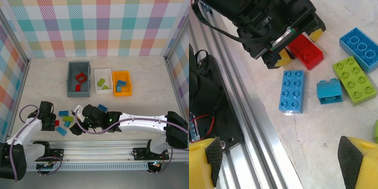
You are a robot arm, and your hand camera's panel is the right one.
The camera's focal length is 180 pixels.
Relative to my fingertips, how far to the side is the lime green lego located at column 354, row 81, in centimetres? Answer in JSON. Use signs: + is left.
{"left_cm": -10.3}
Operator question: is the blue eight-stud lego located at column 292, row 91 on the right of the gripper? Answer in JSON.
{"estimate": true}
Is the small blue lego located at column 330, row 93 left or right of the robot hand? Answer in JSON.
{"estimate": "right"}
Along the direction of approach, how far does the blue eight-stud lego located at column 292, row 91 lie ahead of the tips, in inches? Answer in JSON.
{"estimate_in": 6.5}
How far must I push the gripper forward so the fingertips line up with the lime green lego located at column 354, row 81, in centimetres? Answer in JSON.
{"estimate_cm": 15.0}
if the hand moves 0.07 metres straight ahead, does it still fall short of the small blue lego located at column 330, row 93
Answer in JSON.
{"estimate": true}
